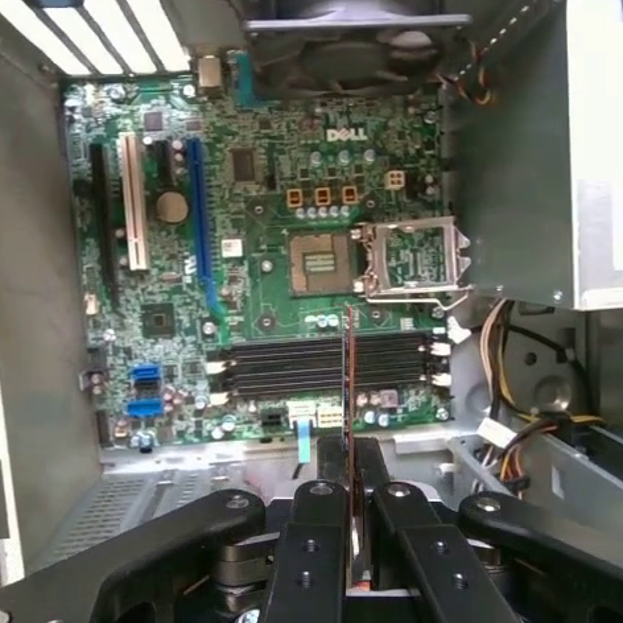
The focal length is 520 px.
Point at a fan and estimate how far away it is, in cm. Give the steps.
Location: (358, 42)
Opposite edges: (250, 44), (449, 44)
Apparent size = 449 - 250 = 199 px
Physical size ≈ 8.7 cm
Depth = focal length · physical size / apparent size = 520 · 8.7 / 199 = 22.7 cm
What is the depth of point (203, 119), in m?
0.340
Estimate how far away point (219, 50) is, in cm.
30.5
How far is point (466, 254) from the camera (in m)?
0.340
